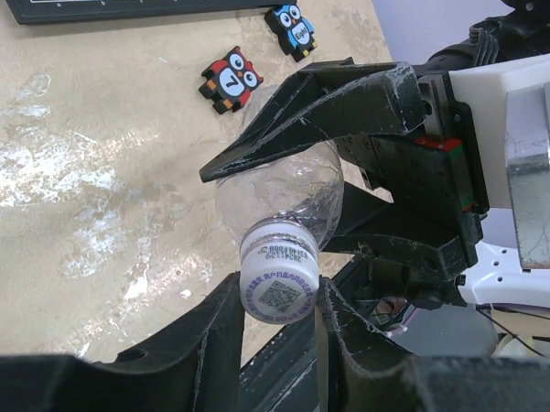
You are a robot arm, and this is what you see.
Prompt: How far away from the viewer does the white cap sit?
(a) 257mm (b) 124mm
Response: (b) 124mm

